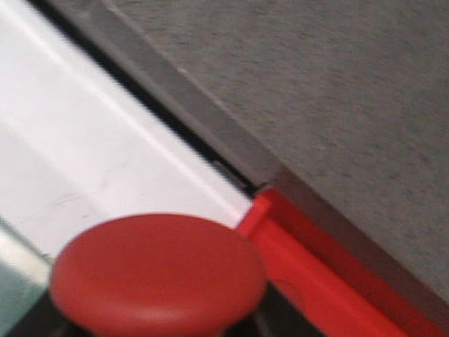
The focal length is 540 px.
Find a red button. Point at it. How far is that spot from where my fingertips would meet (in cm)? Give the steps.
Where the fingertips would meet: at (167, 299), depth ≈ 11.7 cm
Red button: at (153, 283), depth ≈ 8.4 cm
Ahead = object depth − fingertip depth = 8.4 − 11.7 = -3.3 cm
Right of the fingertips ≈ -0.3 cm
Down from the fingertips ≈ -1.1 cm
Total distance = √(ahead² + right² + down²) = √((-3.3)² + (-0.3)² + (-1.1)²) = 3.5 cm
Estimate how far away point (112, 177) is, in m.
0.489
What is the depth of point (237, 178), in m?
0.524
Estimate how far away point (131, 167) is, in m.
0.497
